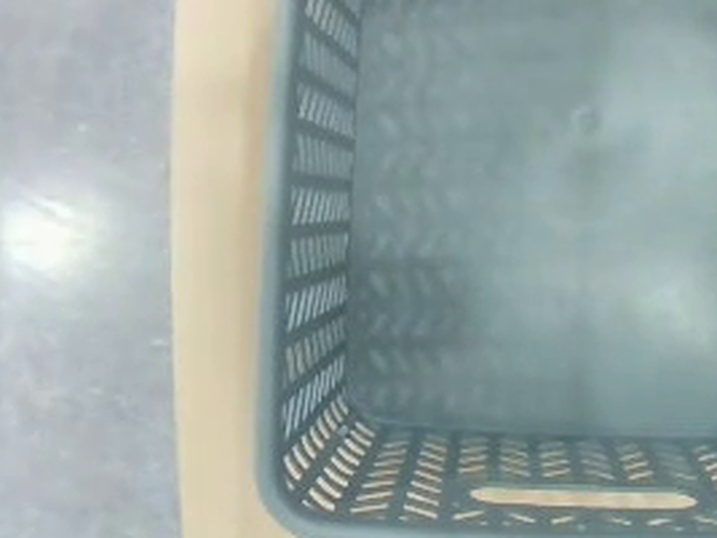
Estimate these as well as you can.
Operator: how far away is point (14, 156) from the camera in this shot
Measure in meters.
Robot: Approx. 1.373 meters.
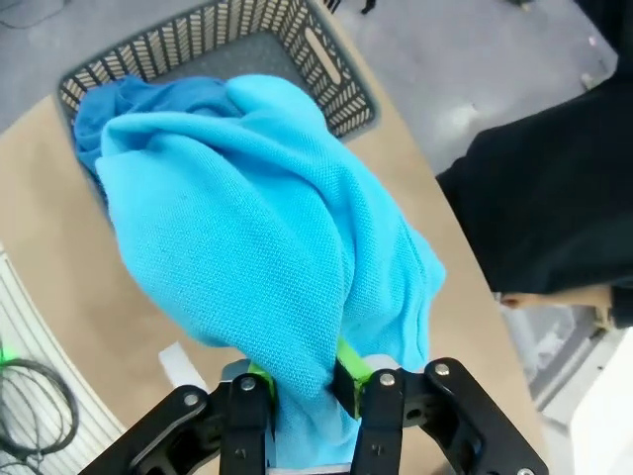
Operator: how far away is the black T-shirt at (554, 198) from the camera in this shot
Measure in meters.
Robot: Approx. 0.509 meters.
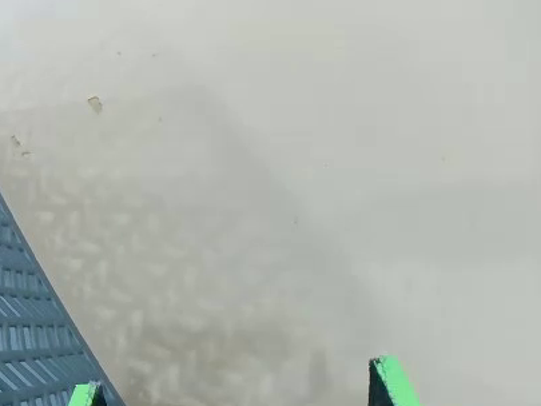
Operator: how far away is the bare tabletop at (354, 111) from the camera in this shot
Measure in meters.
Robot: Approx. 0.267 meters.
